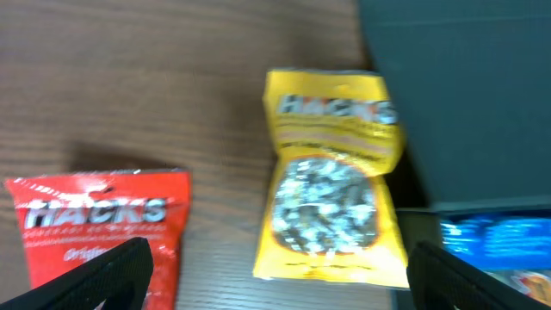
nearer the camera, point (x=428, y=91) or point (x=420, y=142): Point (x=420, y=142)
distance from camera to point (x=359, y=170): 20.1 cm
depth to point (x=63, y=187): 19.3 cm
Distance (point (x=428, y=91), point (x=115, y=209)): 24.5 cm
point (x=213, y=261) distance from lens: 22.5 cm
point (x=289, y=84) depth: 22.5 cm
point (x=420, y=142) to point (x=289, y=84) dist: 10.6 cm
